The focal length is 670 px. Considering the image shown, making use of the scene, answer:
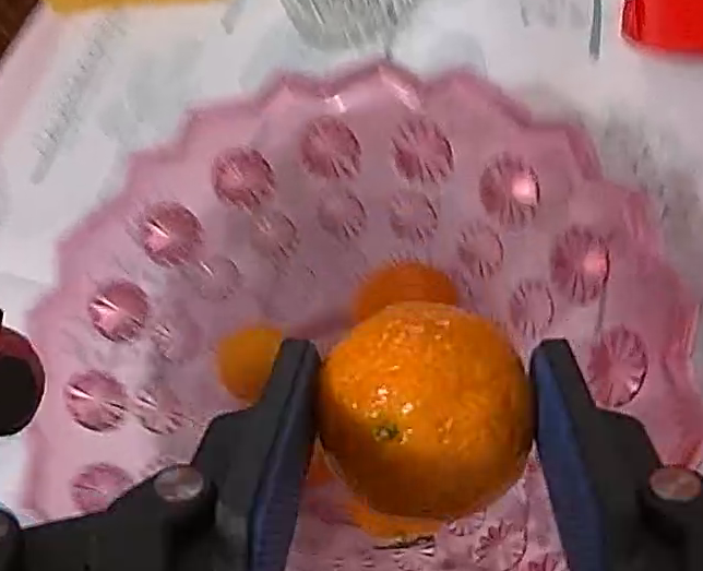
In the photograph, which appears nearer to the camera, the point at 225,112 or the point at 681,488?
the point at 681,488

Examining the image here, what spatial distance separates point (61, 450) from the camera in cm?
26.9

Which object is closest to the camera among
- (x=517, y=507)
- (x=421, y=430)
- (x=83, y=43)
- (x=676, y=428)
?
(x=421, y=430)

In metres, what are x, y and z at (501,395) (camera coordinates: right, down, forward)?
(0.024, 0.019, 0.108)

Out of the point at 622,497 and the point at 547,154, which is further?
the point at 547,154

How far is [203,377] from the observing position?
310 millimetres

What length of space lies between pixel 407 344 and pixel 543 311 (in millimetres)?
164

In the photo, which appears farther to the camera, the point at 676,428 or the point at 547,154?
the point at 547,154

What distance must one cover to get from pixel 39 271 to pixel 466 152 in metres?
0.271

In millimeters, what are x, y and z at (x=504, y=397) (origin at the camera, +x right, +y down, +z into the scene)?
(25, 19, 108)

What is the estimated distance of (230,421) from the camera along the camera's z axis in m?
0.101

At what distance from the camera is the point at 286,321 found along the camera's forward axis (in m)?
0.318

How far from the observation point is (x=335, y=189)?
11.98 inches

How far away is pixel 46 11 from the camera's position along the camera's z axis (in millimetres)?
493

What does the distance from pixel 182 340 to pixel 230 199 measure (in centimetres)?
7.0

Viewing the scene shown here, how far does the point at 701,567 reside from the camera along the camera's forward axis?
6.4 cm

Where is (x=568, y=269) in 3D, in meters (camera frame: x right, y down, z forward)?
(0.084, -0.005, 0.250)

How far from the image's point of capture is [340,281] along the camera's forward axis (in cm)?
31.3

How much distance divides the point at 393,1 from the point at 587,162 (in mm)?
190

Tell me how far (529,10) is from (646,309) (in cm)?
21.0

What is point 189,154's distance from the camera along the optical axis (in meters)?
0.300

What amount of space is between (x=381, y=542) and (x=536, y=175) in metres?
0.163

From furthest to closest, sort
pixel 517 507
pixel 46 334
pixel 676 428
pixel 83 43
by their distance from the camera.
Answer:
pixel 83 43
pixel 46 334
pixel 517 507
pixel 676 428
